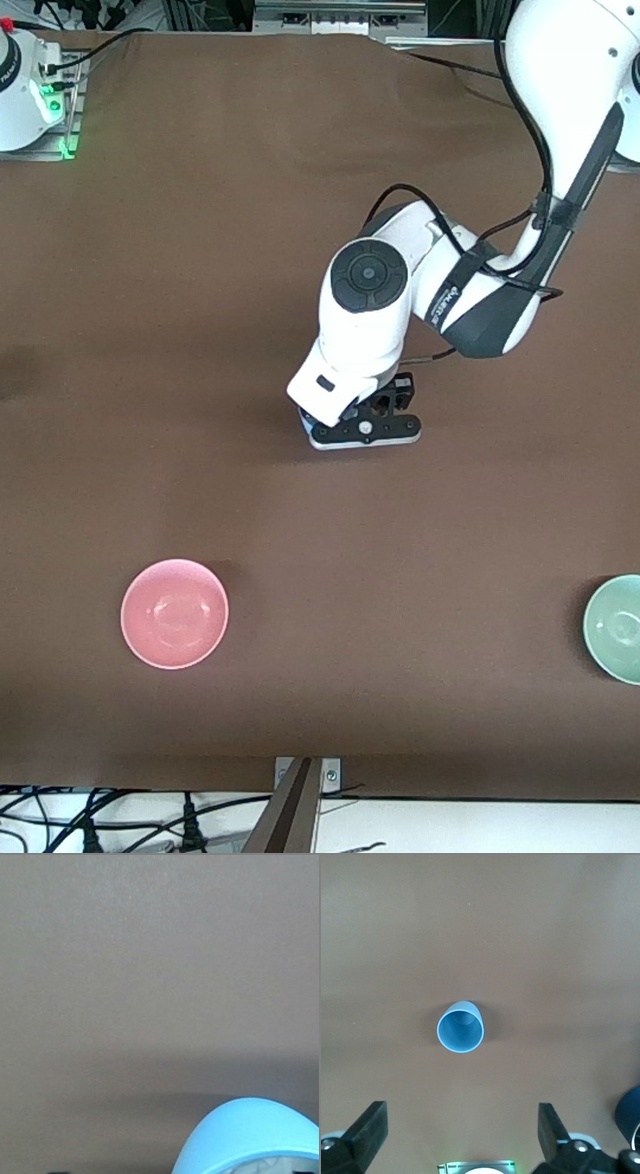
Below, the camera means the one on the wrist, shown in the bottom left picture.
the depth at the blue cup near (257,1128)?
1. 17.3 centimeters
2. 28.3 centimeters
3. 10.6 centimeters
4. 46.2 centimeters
1. 17.3 centimeters
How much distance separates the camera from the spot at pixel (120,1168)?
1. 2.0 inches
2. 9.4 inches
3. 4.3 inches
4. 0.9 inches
2. 9.4 inches
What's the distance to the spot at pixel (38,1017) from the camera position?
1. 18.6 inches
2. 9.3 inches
2. 9.3 inches
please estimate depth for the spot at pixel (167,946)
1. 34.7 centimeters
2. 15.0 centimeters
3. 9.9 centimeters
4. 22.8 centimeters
4. 22.8 centimeters
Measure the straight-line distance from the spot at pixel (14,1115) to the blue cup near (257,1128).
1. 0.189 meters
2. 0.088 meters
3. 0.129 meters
3. 0.129 meters
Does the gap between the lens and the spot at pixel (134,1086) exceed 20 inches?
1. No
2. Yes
1. No
